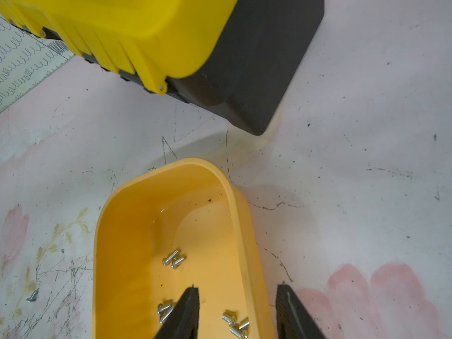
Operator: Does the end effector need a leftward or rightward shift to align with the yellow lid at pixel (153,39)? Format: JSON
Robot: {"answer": "left"}
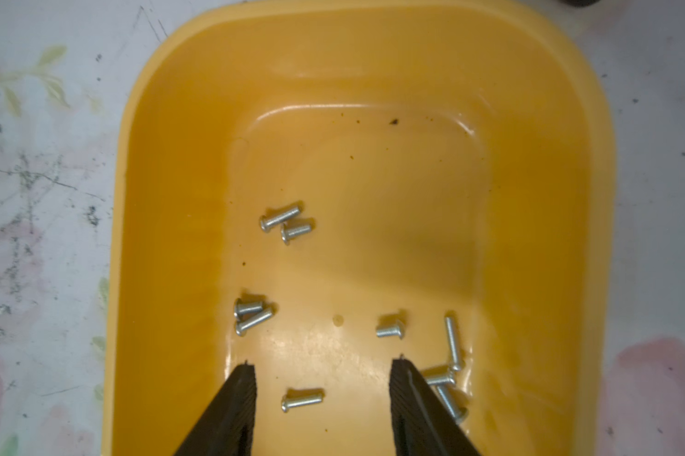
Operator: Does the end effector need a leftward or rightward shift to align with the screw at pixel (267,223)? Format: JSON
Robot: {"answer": "left"}
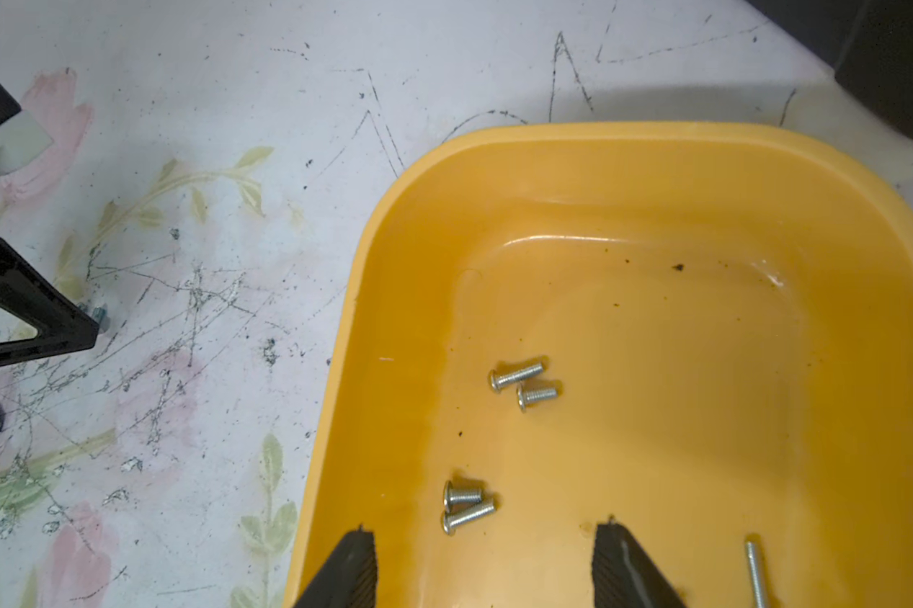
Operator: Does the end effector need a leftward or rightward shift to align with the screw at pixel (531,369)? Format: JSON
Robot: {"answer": "right"}
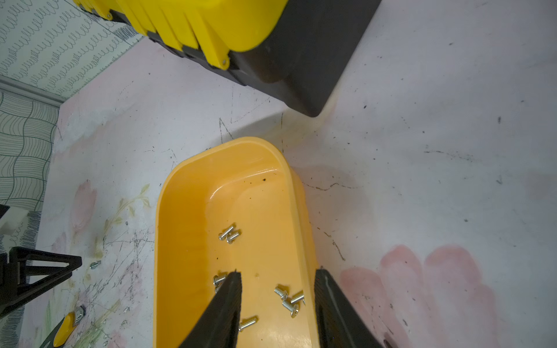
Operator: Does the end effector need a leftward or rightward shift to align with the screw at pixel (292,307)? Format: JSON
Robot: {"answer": "right"}
